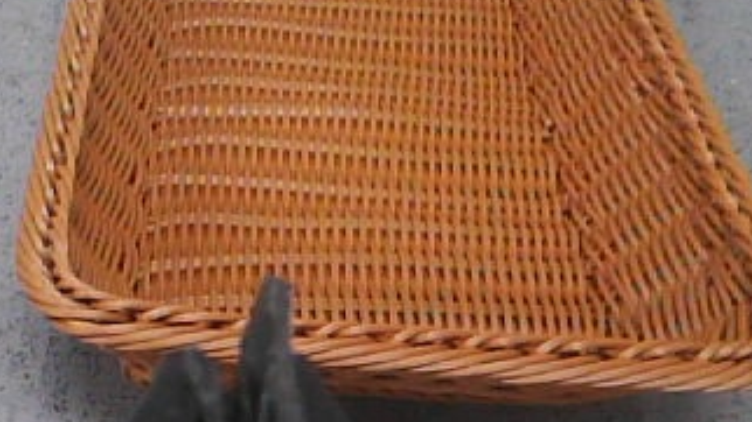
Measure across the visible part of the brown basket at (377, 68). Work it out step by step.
Physical size ≈ 24.1 cm
Edges: (55, 85), (724, 133)
Size in the image = √((724 - 55)² + (133 - 85)²) = 671 px
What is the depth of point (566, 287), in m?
0.424
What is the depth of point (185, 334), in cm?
32.2
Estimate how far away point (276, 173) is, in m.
0.458
